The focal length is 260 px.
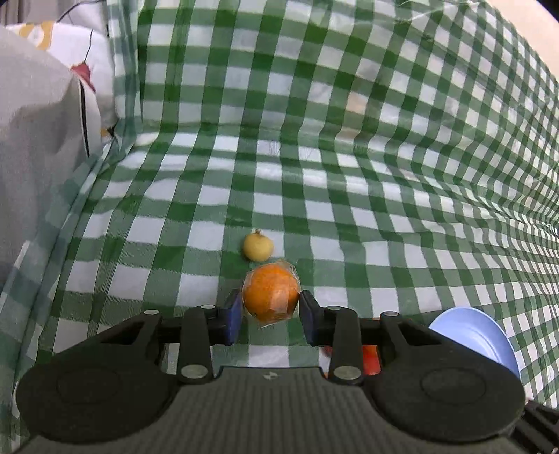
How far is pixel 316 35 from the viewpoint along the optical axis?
0.28 metres

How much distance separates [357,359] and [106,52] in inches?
15.62

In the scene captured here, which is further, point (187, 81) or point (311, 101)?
point (311, 101)

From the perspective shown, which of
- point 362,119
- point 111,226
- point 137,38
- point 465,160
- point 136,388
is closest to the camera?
point 136,388

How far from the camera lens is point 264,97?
339 millimetres

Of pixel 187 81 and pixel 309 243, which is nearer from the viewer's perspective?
pixel 309 243

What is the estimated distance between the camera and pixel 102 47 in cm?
22.0

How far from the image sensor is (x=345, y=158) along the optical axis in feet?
1.27

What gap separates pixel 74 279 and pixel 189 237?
121mm

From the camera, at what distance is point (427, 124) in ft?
1.20

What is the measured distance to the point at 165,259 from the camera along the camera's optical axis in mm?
218

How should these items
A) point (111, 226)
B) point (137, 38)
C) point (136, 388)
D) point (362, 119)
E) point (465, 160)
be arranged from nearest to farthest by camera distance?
point (136, 388)
point (111, 226)
point (137, 38)
point (362, 119)
point (465, 160)

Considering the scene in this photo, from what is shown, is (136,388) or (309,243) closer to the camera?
(136,388)

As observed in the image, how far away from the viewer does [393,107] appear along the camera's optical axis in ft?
1.16

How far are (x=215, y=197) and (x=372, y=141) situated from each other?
0.28m

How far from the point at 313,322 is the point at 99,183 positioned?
29.1 cm

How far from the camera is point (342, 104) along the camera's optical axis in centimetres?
35.3

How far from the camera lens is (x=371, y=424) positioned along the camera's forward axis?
0.135 ft

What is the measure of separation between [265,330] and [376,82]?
0.37m

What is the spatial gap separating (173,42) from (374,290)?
40.0cm

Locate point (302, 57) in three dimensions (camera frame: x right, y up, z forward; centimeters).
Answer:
(4.1, 24.7, 30.2)

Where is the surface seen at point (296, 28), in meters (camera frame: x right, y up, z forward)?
(0.033, 0.277, 0.269)

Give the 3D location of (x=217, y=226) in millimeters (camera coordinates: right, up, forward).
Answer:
(-54, 6, 255)
